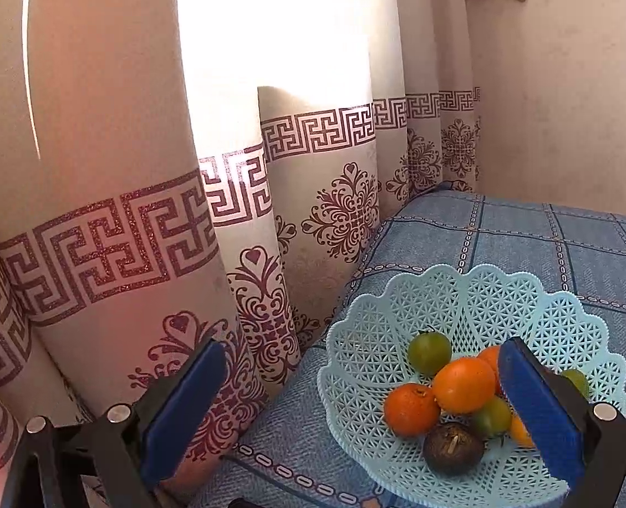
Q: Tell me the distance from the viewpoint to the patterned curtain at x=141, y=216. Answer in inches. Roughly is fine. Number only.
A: 6
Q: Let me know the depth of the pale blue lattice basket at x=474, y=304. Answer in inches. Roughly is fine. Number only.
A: 11
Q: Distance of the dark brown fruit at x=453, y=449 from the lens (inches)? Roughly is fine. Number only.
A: 7
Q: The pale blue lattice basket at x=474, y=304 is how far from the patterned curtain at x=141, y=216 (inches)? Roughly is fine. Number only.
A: 11
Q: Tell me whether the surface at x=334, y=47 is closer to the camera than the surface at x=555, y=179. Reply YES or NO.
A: YES.
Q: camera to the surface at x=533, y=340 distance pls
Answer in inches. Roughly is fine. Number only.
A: 9
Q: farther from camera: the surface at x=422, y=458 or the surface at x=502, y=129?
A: surface at x=502, y=129
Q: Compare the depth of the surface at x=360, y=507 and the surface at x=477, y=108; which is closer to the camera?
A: surface at x=360, y=507
